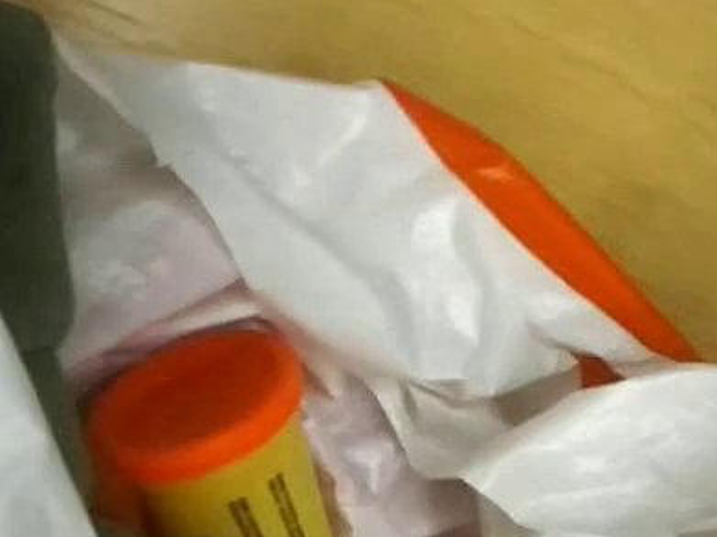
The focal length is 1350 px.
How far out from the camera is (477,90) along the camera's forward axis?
0.35m

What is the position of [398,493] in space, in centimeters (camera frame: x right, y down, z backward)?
(1.0, 5.6, -33.1)

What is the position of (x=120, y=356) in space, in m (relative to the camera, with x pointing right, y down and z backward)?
(-0.054, 0.020, -0.302)

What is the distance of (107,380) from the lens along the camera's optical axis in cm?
30.1

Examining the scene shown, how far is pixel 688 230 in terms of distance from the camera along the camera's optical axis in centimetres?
38.2

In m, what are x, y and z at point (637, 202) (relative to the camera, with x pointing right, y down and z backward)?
(0.076, -0.018, -0.374)

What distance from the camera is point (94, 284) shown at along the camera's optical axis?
293mm

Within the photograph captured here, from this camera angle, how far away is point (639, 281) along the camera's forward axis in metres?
0.38

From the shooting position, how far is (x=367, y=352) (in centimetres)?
30.2

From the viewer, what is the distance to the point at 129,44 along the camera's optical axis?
312 mm

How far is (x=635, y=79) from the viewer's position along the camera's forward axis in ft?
1.20

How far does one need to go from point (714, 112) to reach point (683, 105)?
0.01m

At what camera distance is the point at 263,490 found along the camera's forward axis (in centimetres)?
28.2

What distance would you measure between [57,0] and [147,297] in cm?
6.9
